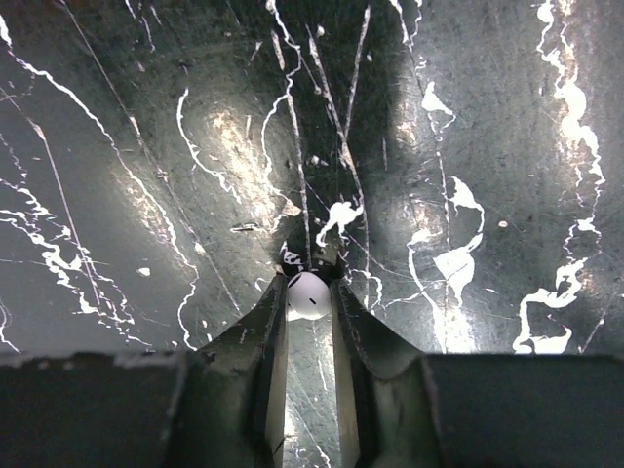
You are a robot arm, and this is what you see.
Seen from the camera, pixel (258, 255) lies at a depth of 15 cm.
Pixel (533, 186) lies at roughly 13 cm from the camera.
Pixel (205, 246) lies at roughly 15 cm from the camera.
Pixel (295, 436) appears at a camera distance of 20 cm.
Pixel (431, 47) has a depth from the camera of 11 cm.
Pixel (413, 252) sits 14 cm from the camera.
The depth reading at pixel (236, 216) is 14 cm.
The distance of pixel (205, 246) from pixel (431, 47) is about 10 cm.
